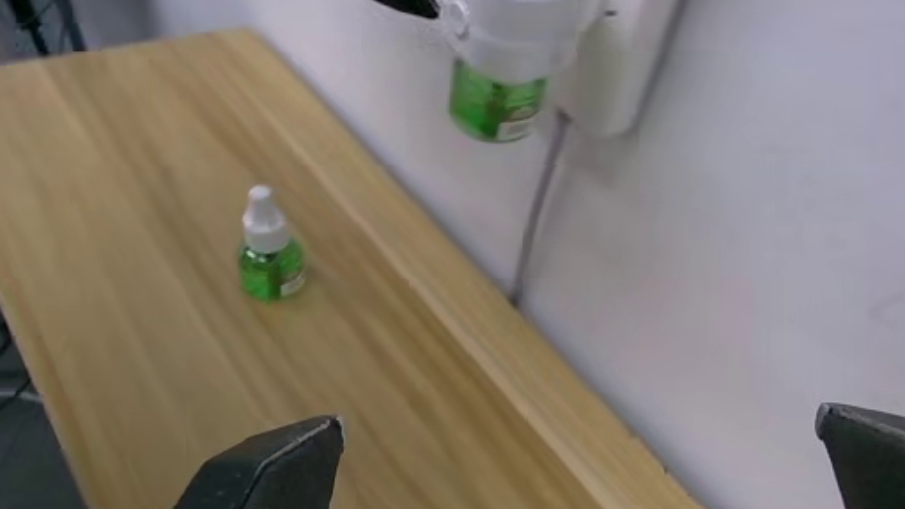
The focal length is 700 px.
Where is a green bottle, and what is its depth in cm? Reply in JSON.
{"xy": [271, 258], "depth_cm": 44.1}
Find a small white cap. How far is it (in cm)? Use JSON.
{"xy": [264, 222], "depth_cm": 43.0}
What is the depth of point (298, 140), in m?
0.57
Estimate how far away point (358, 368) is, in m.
0.44
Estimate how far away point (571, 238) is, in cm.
44.3
